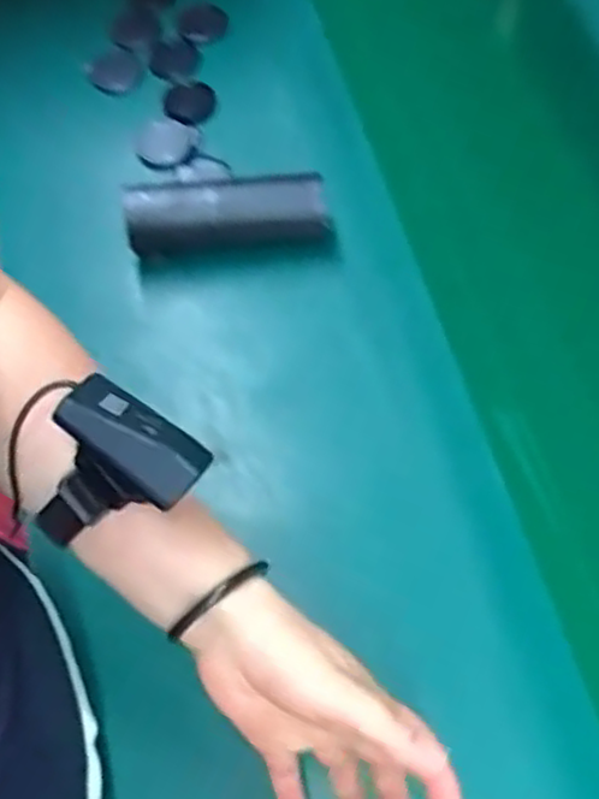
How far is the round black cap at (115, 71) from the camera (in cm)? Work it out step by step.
Opposite edges: (87, 71), (143, 71)
Real span ≈ 5.4 cm
Span in the image = 143 − 87 = 56 px
Focal length ≈ 830 px
Depth = focal length × real span / span in the image = 830 × 5.4 / 56 = 80.0 cm
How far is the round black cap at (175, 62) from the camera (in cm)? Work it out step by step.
Opposite edges: (150, 59), (201, 59)
Real span ≈ 5.0 cm
Span in the image = 201 − 150 = 51 px
Depth = focal length × real span / span in the image = 830 × 5.0 / 51 = 81.4 cm
